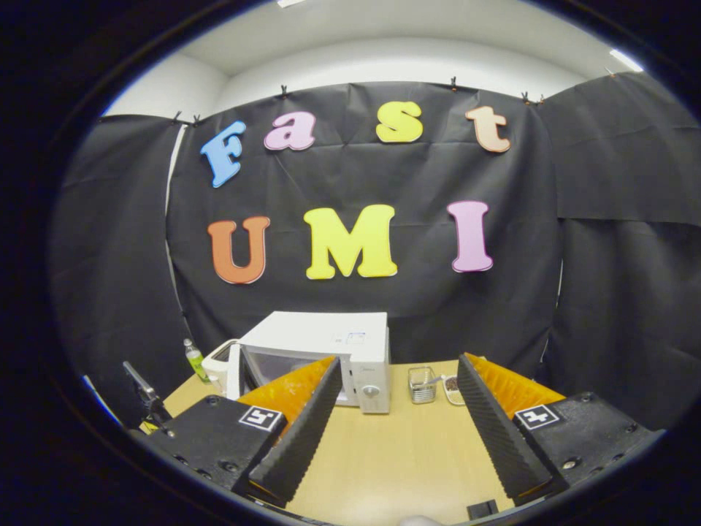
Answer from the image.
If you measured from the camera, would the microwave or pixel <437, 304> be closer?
the microwave

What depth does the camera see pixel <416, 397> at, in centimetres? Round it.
about 55cm

